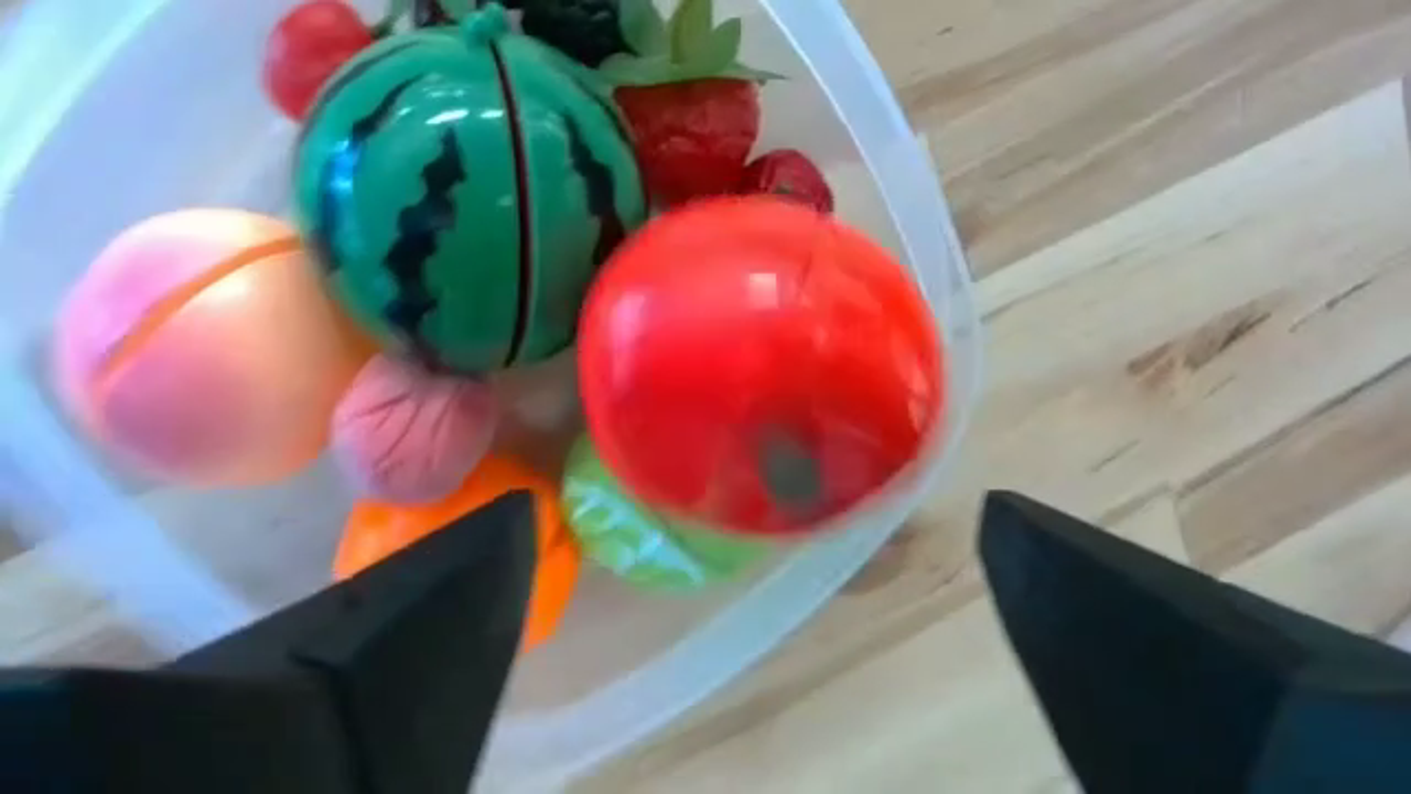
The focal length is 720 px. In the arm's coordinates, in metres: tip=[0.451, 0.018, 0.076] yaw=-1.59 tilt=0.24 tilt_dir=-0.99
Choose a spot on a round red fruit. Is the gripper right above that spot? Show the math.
Round red fruit: pixel (761, 365)
Spot straight below the gripper: (777, 528)
Error right in the picture ≈ -0.006 m
Error up in the picture ≈ 0.027 m
Picture right, in the arm's axes = (cos(yaw), sin(yaw)) = (cos(-1.59), sin(-1.59)) = (-0.019, -1.000)
Picture up, in the arm's axes = (-sin(yaw), cos(yaw)) = (1.000, -0.019)
Move = error right × picture right + error up × picture up = -0.006 × (-0.019, -1.000) + 0.027 × (1.000, -0.019) = (0.027, 0.005) m
Goal = tip + move = (0.451, 0.018) + (0.027, 0.005) = (0.478, 0.023) m
Distance to move = √(0.027² + 0.005²) = 0.027 m
Lined up (within 0.02 m)? 0.027 ≥ 0.02, so no
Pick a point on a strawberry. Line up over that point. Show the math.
Strawberry: pixel (695, 122)
Spot straight below the gripper: (777, 528)
Error right in the picture ≈ -0.005 m
Error up in the picture ≈ 0.065 m
Picture right, in the arm's axes = (cos(yaw), sin(yaw)) = (cos(-1.59), sin(-1.59)) = (-0.019, -1.000)
Picture up, in the arm's axes = (-sin(yaw), cos(yaw)) = (1.000, -0.019)
Move = error right × picture right + error up × picture up = -0.005 × (-0.019, -1.000) + 0.065 × (1.000, -0.019) = (0.065, 0.004) m
Goal = tip + move = (0.451, 0.018) + (0.065, 0.004) = (0.516, 0.022) m
Distance to move = √(0.065² + 0.004²) = 0.065 m
Already lined up (within 0.02 m)? 0.065 ≥ 0.02, so no
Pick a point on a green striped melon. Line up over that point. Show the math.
Green striped melon: pixel (464, 188)
Spot straight below the gripper: (777, 528)
Error right in the picture ≈ -0.044 m
Error up in the picture ≈ 0.051 m
Picture right, in the arm's axes = (cos(yaw), sin(yaw)) = (cos(-1.59), sin(-1.59)) = (-0.019, -1.000)
Picture up, in the arm's axes = (-sin(yaw), cos(yaw)) = (1.000, -0.019)
Move = error right × picture right + error up × picture up = -0.044 × (-0.019, -1.000) + 0.051 × (1.000, -0.019) = (0.052, 0.043) m
Goal = tip + move = (0.451, 0.018) + (0.052, 0.043) = (0.503, 0.061) m
Distance to move = √(0.052² + 0.043²) = 0.067 m
Already lined up (within 0.02 m)? 0.067 ≥ 0.02, so no
